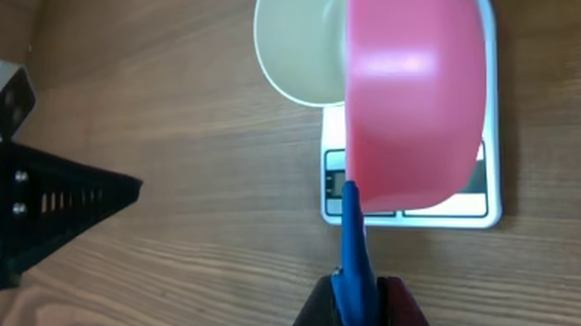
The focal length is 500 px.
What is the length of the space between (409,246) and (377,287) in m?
0.31

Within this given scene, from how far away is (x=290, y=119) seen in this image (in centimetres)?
48.8

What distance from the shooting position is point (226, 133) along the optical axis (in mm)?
548

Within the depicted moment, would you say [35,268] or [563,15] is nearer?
[563,15]

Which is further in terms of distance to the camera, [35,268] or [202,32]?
[35,268]

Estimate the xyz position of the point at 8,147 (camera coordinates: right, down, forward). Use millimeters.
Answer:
(-160, -10, 309)

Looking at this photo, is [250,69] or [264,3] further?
[250,69]

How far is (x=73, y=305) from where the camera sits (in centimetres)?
68.8

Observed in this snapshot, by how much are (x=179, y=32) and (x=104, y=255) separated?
0.958ft

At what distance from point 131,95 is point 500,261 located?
1.720 feet

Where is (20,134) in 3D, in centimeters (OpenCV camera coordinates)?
(-44.3, -5.0, 89.2)

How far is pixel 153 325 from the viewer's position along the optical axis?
0.57 metres

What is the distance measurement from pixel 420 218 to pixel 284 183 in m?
0.16

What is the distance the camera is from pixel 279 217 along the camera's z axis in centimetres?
47.8

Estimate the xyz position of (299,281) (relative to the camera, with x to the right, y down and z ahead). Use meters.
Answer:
(0.010, 0.104, 0.451)

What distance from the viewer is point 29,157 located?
0.31 meters

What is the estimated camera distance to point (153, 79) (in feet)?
2.17

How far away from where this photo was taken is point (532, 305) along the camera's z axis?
31.6 cm

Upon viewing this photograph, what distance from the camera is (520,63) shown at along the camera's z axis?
342 millimetres

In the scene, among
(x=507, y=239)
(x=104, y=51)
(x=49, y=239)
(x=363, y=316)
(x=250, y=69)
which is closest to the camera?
(x=363, y=316)

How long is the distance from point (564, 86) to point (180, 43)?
46.4 centimetres

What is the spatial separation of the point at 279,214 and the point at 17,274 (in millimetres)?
219

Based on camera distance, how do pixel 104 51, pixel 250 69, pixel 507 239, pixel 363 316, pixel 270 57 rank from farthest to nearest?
1. pixel 104 51
2. pixel 250 69
3. pixel 270 57
4. pixel 507 239
5. pixel 363 316
